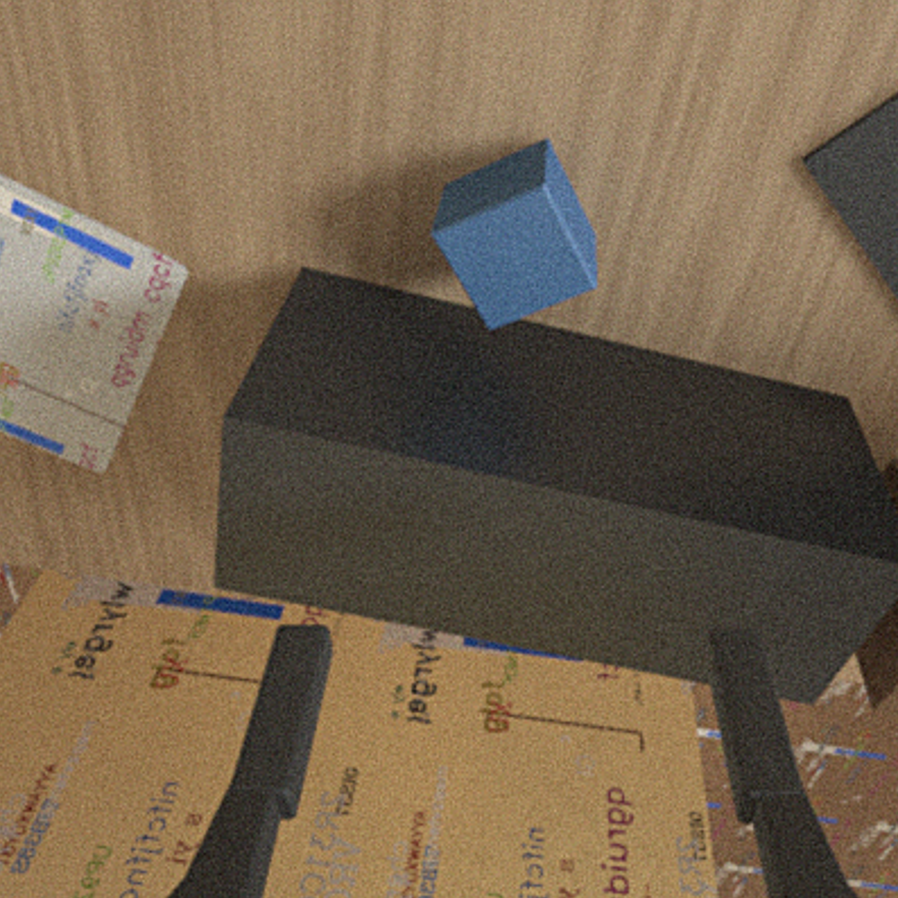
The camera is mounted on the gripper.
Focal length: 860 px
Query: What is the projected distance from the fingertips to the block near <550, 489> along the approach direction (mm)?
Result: 42 mm
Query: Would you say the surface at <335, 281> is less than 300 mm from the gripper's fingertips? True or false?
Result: true
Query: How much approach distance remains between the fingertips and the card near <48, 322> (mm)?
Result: 109 mm
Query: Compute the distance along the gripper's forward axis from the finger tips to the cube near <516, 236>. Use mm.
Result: 76 mm
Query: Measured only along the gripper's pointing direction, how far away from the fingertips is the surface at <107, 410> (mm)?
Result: 110 mm
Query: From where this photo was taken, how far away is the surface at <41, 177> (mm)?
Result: 210 mm
